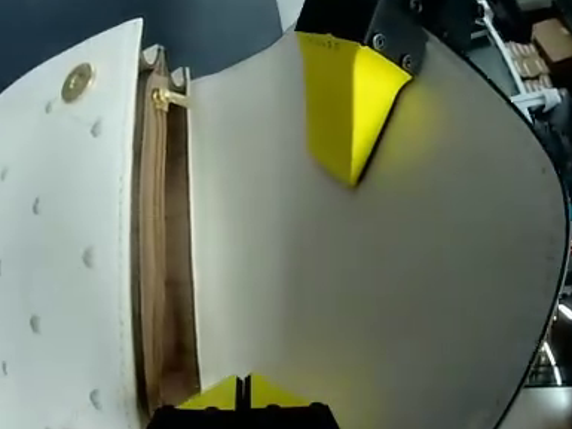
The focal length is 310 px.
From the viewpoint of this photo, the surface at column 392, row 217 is 8.5 cm away.
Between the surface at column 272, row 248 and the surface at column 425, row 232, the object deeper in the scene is the surface at column 272, row 248.
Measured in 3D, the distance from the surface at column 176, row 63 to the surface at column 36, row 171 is 22.8 cm.
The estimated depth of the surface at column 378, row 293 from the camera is 8.6 cm.
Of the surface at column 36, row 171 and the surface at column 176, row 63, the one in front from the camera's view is the surface at column 36, row 171.
